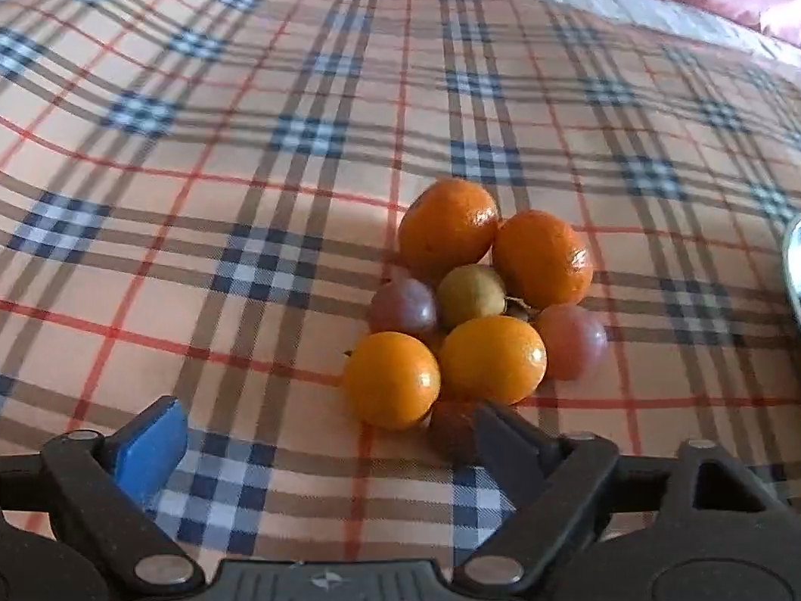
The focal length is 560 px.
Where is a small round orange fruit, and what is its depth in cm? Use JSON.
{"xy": [541, 260], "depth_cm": 20.2}
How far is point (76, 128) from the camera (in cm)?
28.5
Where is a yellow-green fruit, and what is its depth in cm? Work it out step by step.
Pixel: (470, 291)
Edges: (438, 304), (502, 283)
Apparent size = √((502 − 438)² + (304 − 283)²) = 67 px
Actual size ≈ 2.6 cm
Distance from the camera = focal length × actual size / apparent size = 560 × 2.6 / 67 = 21.7 cm
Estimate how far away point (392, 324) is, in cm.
19.9
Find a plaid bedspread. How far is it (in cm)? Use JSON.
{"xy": [146, 179], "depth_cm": 26.9}
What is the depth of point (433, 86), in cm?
36.3
